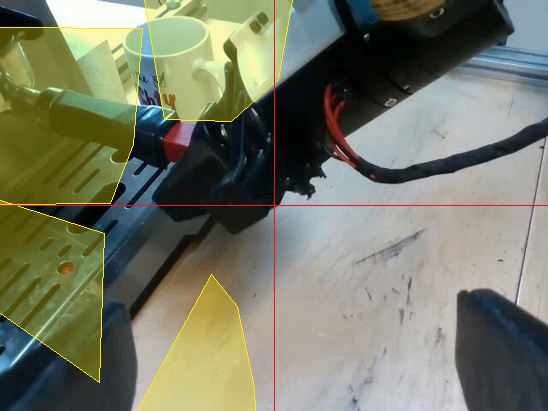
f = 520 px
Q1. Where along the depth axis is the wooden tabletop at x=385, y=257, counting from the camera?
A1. Maybe 40.7 centimetres.

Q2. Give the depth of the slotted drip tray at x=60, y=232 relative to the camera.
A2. 36.7 centimetres from the camera.

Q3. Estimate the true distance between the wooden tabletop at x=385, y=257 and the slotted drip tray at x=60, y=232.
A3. Roughly 24.1 centimetres.

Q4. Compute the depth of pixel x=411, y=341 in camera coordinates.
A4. Roughly 35.4 centimetres from the viewpoint.

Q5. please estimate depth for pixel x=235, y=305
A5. Pixel x=235, y=305 sits about 38.3 centimetres away.

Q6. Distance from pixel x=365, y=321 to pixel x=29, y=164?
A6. About 28.6 centimetres.

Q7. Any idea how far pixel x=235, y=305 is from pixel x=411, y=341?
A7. They're about 12.7 centimetres apart.

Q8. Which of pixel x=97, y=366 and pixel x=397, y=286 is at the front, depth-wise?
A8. Should be pixel x=97, y=366.

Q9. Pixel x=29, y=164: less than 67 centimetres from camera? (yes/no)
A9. Yes.

